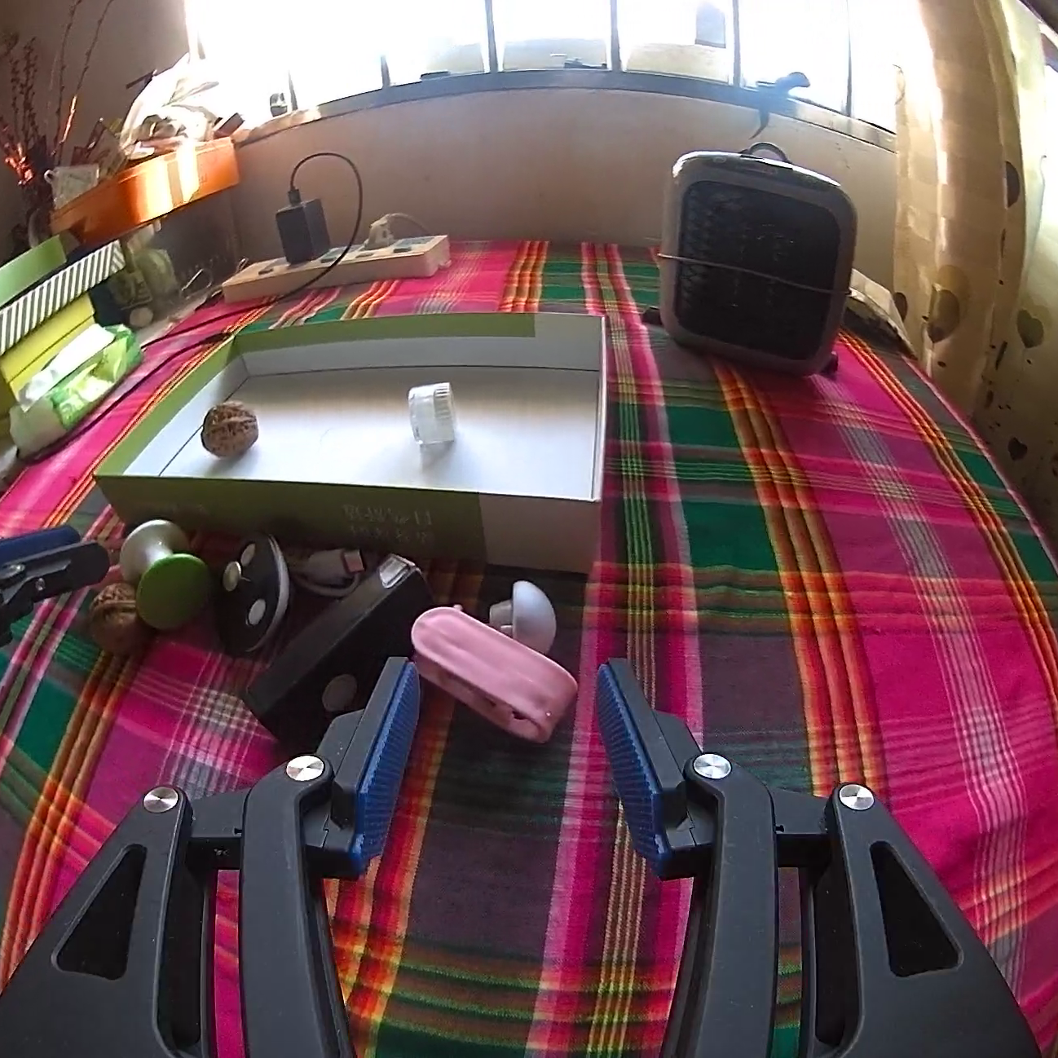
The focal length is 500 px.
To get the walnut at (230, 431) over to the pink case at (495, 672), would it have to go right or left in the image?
Right.
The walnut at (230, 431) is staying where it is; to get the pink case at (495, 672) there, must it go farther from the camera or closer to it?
Farther.
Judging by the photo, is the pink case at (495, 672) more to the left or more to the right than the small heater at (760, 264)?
Left.
